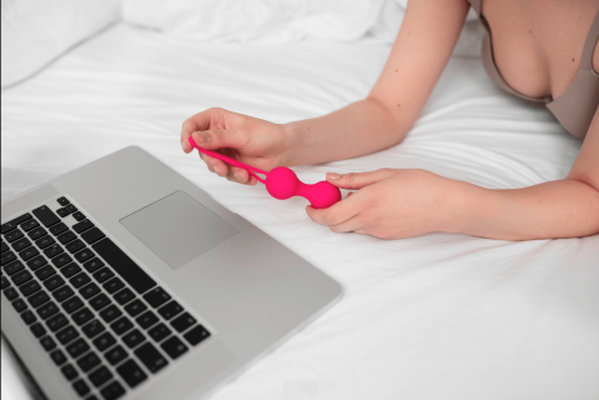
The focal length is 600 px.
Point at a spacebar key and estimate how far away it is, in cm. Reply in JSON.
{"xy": [124, 265], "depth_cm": 55.9}
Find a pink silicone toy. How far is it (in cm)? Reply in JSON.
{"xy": [285, 183], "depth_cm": 59.7}
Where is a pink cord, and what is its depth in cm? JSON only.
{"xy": [231, 161], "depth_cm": 61.3}
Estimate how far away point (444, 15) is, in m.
0.759
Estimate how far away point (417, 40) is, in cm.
76.0
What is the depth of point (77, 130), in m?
0.792
